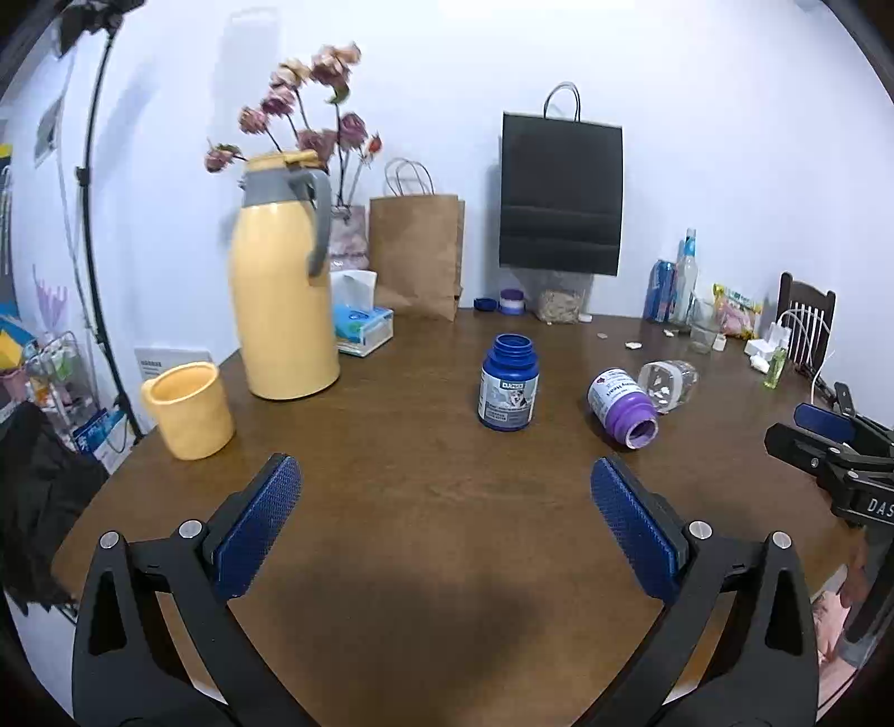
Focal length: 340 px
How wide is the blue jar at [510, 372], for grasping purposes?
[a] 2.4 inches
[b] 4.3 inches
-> a
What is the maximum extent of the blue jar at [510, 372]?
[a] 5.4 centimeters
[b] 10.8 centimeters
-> b
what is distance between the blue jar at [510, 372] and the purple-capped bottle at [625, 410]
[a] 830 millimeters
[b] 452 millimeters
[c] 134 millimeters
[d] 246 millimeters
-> c
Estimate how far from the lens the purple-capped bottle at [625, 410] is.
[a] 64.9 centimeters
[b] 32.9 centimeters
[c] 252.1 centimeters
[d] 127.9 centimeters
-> b
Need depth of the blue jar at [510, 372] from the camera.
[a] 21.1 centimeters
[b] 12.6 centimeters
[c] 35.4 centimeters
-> c
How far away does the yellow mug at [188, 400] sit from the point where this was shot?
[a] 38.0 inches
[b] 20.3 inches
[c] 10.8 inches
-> c
